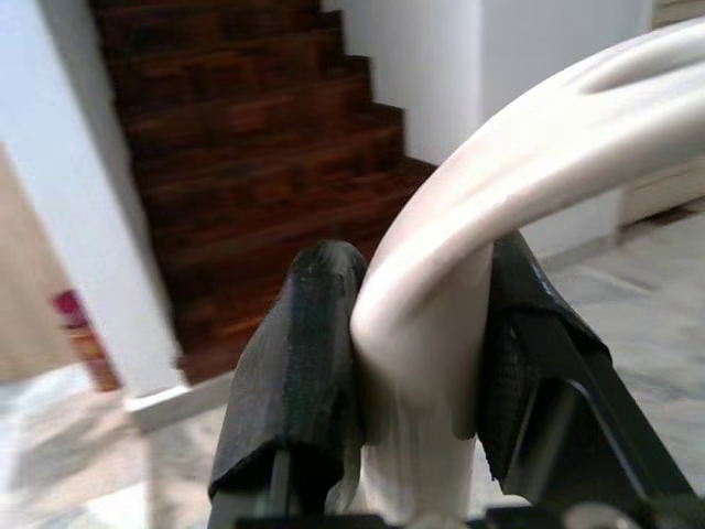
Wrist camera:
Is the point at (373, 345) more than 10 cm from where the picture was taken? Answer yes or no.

No

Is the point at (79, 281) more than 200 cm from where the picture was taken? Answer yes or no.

No

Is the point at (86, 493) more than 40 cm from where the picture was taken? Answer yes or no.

Yes

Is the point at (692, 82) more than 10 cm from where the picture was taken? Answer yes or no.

No

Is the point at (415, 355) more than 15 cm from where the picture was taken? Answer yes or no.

No

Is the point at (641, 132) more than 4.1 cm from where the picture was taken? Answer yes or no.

Yes

